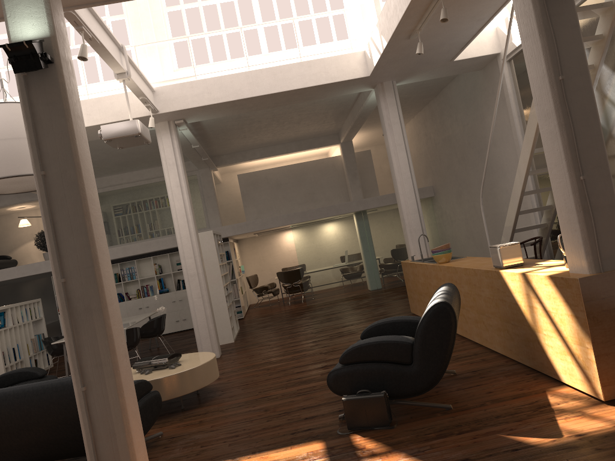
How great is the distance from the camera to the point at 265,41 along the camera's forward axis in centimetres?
1166

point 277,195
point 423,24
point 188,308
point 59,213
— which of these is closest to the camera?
point 59,213

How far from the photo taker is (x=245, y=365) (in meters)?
9.72

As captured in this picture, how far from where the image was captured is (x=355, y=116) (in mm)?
14358

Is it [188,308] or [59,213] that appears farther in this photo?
[188,308]

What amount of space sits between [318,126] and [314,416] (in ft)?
36.6

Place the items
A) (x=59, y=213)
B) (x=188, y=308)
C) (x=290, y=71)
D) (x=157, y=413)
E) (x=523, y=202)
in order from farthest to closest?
(x=188, y=308)
(x=523, y=202)
(x=290, y=71)
(x=157, y=413)
(x=59, y=213)

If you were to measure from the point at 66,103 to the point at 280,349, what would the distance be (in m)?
6.97

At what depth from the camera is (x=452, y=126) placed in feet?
46.9

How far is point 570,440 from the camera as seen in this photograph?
4278mm

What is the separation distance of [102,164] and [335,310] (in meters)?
7.86

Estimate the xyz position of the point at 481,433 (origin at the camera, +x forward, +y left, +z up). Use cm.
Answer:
(474, -155, -181)

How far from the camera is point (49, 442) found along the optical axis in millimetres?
5328

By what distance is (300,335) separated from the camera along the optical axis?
1174cm

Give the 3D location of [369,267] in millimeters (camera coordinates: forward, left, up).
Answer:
(17109, -1997, -1187)

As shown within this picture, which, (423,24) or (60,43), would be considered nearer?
(60,43)

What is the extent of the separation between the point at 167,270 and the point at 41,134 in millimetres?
12771

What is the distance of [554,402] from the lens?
5123 millimetres

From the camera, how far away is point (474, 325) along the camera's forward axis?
7825 millimetres

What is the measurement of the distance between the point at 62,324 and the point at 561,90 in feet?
16.3

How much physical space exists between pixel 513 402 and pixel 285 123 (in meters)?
10.9

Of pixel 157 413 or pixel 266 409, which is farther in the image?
pixel 266 409

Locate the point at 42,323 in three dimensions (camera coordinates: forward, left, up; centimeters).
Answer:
(1379, 686, -240)
